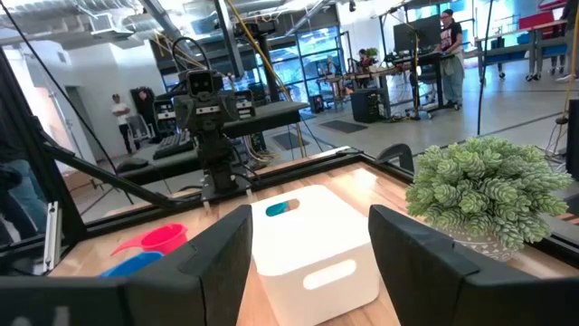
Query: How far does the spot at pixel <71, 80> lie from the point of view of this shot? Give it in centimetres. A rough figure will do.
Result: 474 cm
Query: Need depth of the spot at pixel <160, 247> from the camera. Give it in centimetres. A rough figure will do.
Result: 48 cm
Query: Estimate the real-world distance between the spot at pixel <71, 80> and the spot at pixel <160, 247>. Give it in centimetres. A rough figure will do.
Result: 561 cm
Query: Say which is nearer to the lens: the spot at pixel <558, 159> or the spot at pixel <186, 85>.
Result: the spot at pixel <186, 85>
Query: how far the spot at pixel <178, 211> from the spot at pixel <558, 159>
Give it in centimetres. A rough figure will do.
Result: 316 cm
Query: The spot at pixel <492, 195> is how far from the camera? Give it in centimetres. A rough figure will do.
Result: 30 cm
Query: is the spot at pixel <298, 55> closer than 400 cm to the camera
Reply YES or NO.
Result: NO
